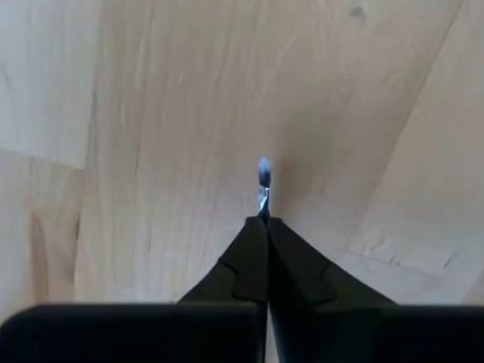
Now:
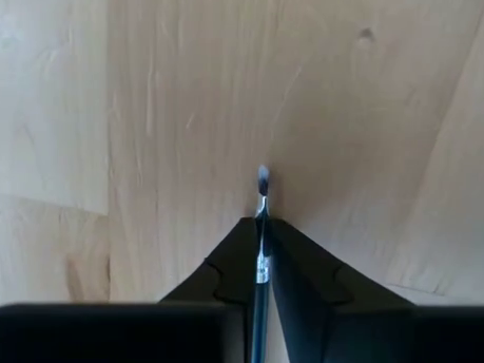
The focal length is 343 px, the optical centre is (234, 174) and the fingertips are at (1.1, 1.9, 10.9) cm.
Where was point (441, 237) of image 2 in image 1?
[401, 213]
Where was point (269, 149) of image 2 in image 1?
[255, 117]
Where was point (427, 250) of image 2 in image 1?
[386, 224]
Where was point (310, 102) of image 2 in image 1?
[300, 73]
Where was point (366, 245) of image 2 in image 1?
[333, 217]
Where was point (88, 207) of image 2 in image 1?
[63, 159]
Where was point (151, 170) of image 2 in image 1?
[137, 127]
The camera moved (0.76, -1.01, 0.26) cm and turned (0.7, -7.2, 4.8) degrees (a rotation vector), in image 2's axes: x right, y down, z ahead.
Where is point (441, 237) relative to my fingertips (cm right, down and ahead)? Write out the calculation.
Match in image 1: (401, 213)
Lens distortion: small
Without the rotation = (401, 213) rotated by (-0.7, 7.2, -4.8) degrees = (462, 203)
Disparity in y = 203 - 237 = -34 px
Pixels from centre = 203 - 174 = 29 px
Depth = (focal length × move down - pixels from centre × move ahead) / disparity = (343 × (-1.01) - 29 × 0.26) / (-34) = (-346.43 - 7.54) / (-34) = -353.97 / (-34) = 10.4 cm
Right of the camera = (x - centre x) × depth / focal length = (441 - 234) × 10.4 / 343 = 6.3 cm
Down from the camera = (y - centre y) × depth / focal length = (237 - 174) × 10.4 / 343 = 1.9 cm
Offset = (right, down, depth) - fingertips = (6.3, 1.9, 10.4) - (1.1, 1.9, 10.9) = (5.2, 0.0, -0.5) cm
Between the fingers? no
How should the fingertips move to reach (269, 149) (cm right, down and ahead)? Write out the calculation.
Match in image 1: (255, 117)
Lens distortion: small
Without the rotation = (255, 117) rotated by (-0.7, 7.2, -4.8) degrees = (294, 117)
Disparity in y = 117 - 149 = -32 px
Pixels from centre = 117 - 174 = -57 px
Depth = (focal length × move down - pixels from centre × move ahead) / disparity = (343 × (-1.01) - (-57) × 0.26) / (-32) = (-346.43 - (-14.82)) / (-32) = -331.61 / (-32) = 10.4 cm
Right of the camera = (x - centre x) × depth / focal length = (269 - 234) × 10.4 / 343 = 1.1 cm
Down from the camera = (y - centre y) × depth / focal length = (149 - 174) × 10.4 / 343 = -0.8 cm
Offset = (right, down, depth) - fingertips = (1.1, -0.8, 10.4) - (1.1, 1.9, 10.9) = (0.0, -2.7, -0.5) cm
Between the fingers? no
